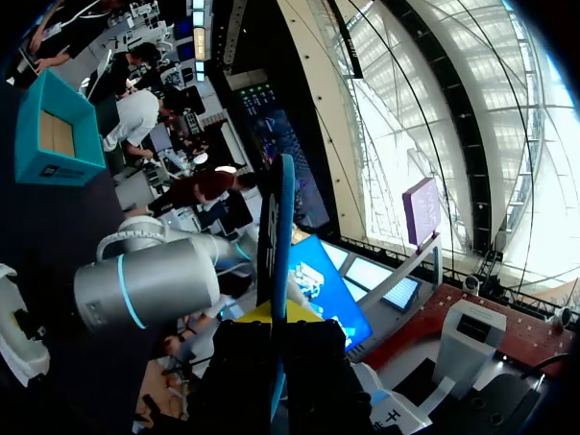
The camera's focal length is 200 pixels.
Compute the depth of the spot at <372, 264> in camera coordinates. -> 3.44 metres
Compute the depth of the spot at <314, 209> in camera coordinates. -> 7.25 metres
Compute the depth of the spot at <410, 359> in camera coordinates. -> 1.47 metres
